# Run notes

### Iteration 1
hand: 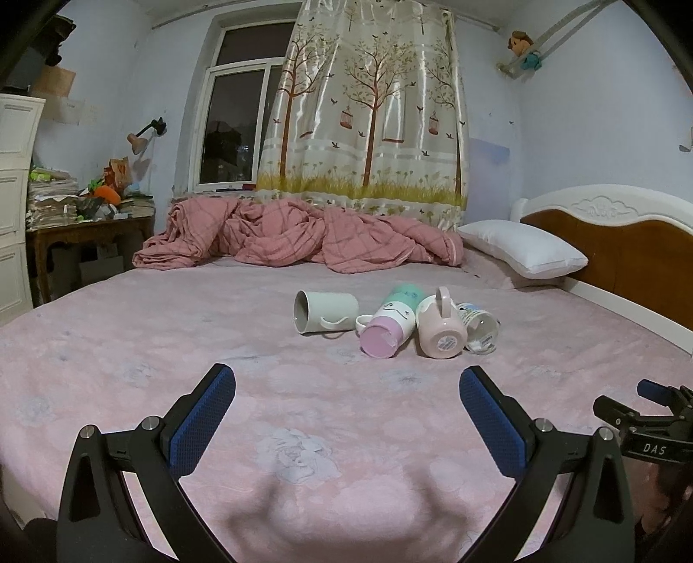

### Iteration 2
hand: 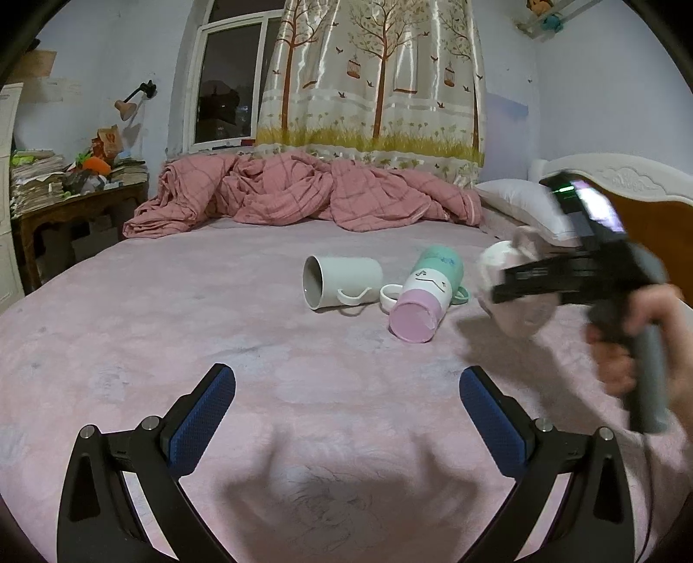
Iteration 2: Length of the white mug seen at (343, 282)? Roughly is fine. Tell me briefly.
13 cm.
